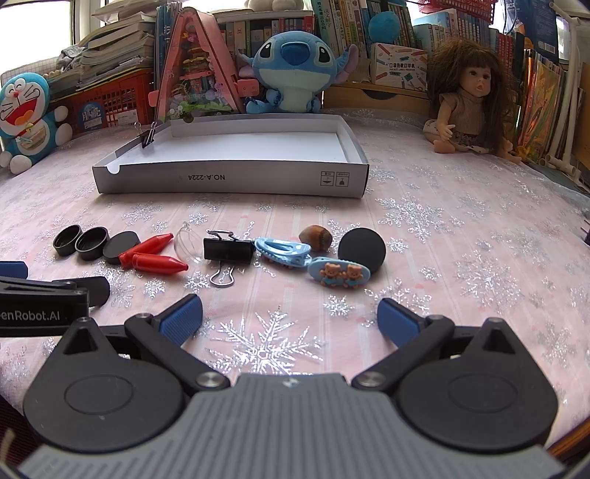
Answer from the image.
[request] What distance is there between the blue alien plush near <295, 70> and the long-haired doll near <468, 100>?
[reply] 33.1 cm
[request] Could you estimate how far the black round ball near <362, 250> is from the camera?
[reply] 18.1 cm
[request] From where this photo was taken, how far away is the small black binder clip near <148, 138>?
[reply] 36.3 cm
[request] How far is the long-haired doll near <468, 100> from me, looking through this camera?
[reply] 39.5 cm
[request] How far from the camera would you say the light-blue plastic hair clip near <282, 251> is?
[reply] 18.1 cm
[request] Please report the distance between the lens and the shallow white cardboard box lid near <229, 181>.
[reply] 25.3 cm
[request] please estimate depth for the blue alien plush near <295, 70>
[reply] 39.5 cm
